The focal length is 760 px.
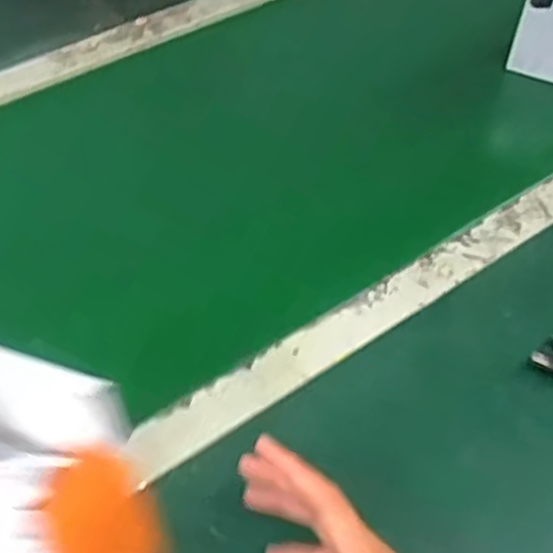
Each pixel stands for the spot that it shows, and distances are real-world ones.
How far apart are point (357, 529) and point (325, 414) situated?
0.517 feet

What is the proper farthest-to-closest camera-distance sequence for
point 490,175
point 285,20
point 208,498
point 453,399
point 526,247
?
point 490,175 > point 285,20 > point 526,247 > point 453,399 > point 208,498

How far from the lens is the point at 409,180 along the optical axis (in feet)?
2.84

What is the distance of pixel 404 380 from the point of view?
545 millimetres

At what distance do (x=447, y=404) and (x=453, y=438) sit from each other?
0.087ft

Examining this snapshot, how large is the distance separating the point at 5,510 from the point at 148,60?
0.54 m

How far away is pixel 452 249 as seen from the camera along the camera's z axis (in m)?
0.62

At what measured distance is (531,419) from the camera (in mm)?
542

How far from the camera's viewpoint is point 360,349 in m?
0.56

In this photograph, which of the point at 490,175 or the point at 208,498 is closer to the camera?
the point at 208,498

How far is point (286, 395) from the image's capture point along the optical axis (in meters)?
0.54

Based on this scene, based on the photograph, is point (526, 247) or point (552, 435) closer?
point (552, 435)

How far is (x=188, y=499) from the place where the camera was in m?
0.48

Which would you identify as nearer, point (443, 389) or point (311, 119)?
point (443, 389)

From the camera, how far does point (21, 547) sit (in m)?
0.33

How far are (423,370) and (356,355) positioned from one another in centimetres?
5.0

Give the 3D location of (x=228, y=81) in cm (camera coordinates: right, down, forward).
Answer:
(-5.0, -20.2, 79.5)

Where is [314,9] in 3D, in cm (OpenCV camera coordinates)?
(3.9, -26.7, 77.3)

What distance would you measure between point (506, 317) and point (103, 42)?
50.8cm

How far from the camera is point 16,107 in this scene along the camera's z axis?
0.74 m

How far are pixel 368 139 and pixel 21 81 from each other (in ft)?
1.19

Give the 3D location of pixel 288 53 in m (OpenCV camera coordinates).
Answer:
(0.012, -0.224, 0.776)

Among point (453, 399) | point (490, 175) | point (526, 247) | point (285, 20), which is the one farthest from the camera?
point (490, 175)
